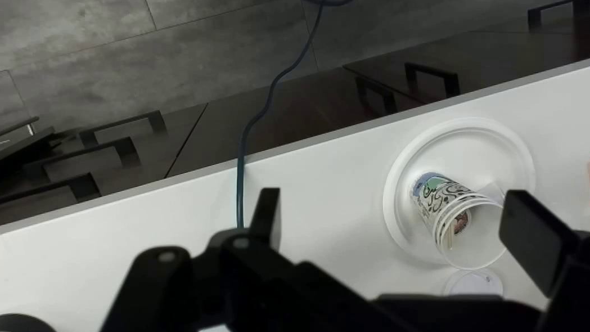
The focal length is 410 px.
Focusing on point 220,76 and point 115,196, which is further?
point 220,76

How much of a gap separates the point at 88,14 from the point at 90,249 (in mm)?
1061

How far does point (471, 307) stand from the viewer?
0.092 m

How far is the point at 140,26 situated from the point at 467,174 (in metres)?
1.184

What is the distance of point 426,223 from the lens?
520 millimetres

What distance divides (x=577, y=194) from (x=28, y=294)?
0.810m

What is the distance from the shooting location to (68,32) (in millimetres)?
1365

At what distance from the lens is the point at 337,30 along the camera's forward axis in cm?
139.4

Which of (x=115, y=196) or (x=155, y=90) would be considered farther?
(x=155, y=90)

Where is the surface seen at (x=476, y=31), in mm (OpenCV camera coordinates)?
(582, -433, 1294)

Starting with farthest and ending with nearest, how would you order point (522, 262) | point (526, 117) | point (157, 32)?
point (157, 32) > point (526, 117) > point (522, 262)

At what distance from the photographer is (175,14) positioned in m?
1.364

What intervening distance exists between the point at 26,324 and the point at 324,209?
43.3 cm

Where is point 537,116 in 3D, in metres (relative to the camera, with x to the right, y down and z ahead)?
(0.347, -0.071, 0.575)

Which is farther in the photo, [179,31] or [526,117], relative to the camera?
[179,31]

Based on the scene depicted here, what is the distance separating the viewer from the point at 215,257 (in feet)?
0.381

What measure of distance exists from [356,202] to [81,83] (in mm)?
1198

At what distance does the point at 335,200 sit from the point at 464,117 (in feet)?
0.695

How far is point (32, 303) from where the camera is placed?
0.587m

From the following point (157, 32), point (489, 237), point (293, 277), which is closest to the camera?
point (293, 277)

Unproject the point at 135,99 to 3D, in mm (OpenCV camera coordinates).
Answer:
(-545, -228, 1438)

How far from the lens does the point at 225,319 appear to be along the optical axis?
11.9 centimetres

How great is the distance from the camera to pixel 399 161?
567 millimetres
